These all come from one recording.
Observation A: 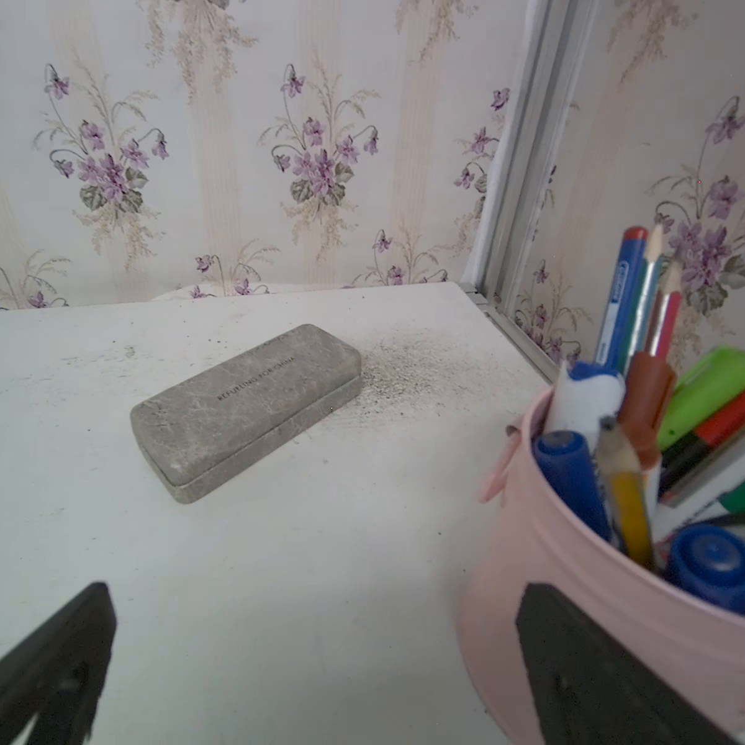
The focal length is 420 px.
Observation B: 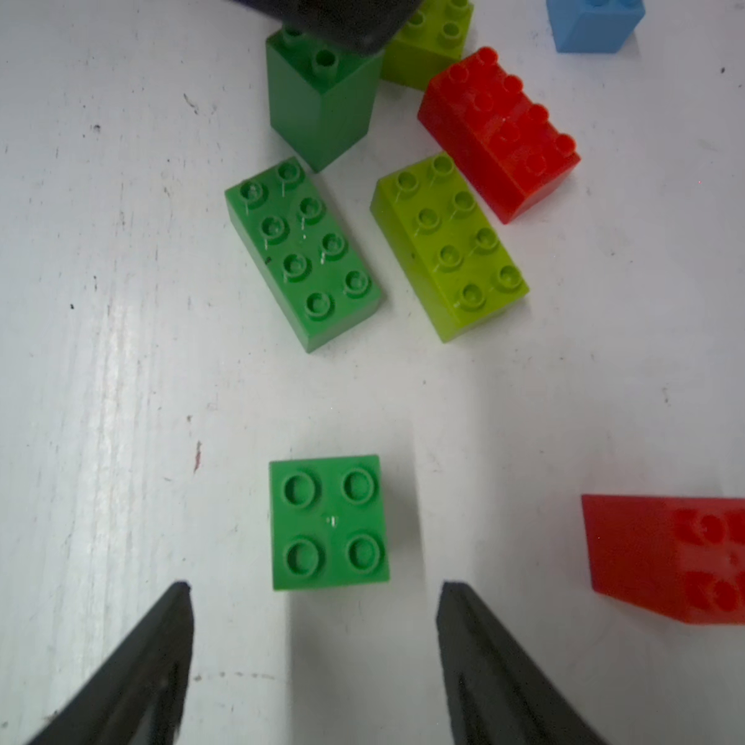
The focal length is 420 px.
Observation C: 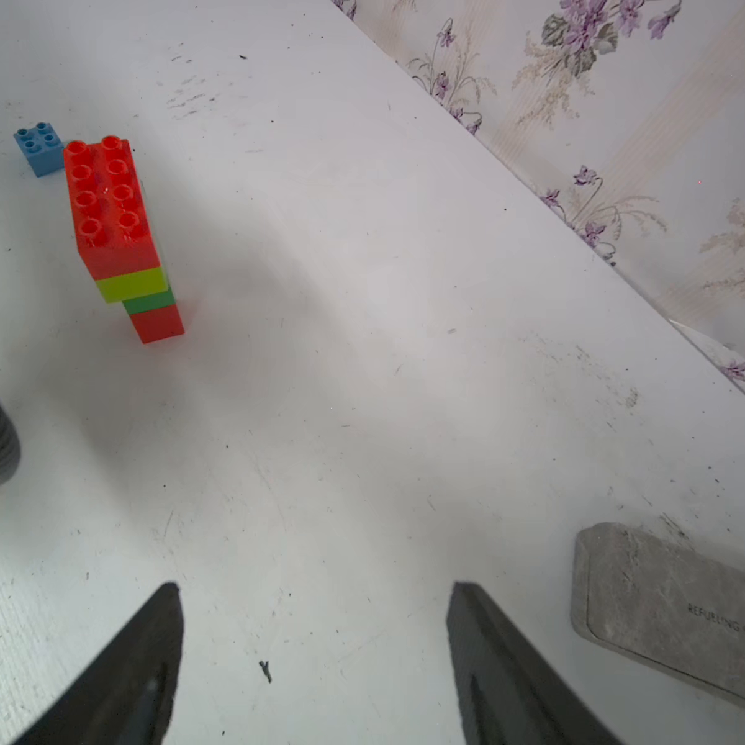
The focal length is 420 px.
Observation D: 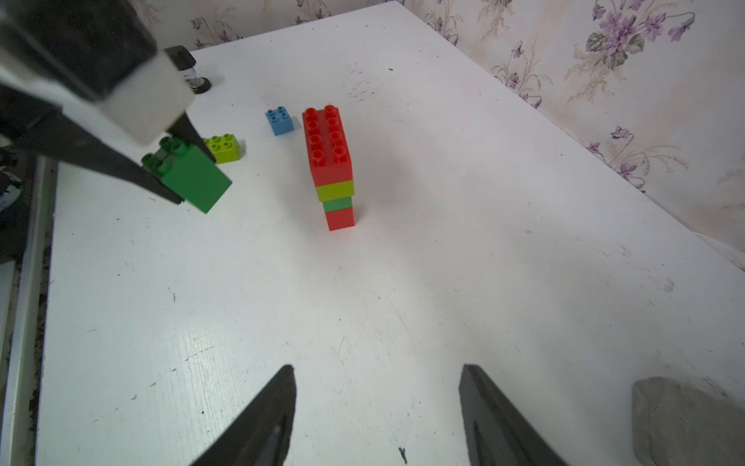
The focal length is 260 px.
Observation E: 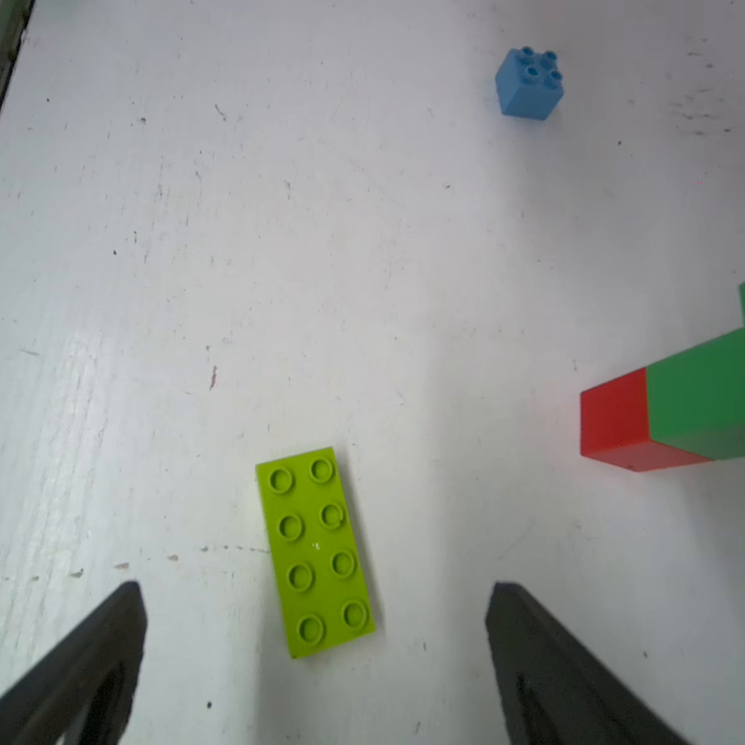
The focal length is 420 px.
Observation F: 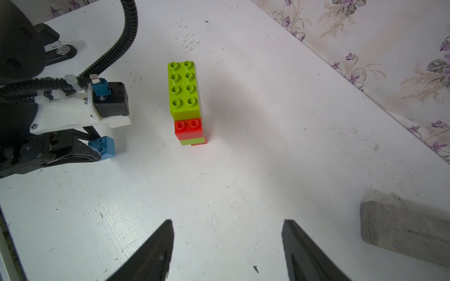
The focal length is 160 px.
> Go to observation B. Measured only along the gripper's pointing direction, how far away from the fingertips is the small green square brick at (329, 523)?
That'd be 2 centimetres.
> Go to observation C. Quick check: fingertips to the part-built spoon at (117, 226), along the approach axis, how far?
Something like 14 centimetres.
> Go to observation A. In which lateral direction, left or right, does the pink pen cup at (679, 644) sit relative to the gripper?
Hmm, right.
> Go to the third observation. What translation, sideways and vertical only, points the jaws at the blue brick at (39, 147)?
That's 24 centimetres to the left and 9 centimetres up.
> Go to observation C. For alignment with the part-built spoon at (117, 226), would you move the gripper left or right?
I'm going with left.
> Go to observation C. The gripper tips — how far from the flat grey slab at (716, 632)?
About 30 centimetres straight-line.
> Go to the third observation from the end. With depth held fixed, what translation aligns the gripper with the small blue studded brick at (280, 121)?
You'd go 15 centimetres to the left and 5 centimetres up.
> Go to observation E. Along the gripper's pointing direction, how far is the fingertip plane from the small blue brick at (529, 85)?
25 centimetres from the fingertips.
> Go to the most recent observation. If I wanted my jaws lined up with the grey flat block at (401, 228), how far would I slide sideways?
Roughly 29 centimetres to the right for the grey flat block at (401, 228).
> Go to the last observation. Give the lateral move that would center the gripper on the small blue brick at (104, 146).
Approximately 22 centimetres to the left.
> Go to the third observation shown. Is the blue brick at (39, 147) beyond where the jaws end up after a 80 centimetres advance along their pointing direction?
No.
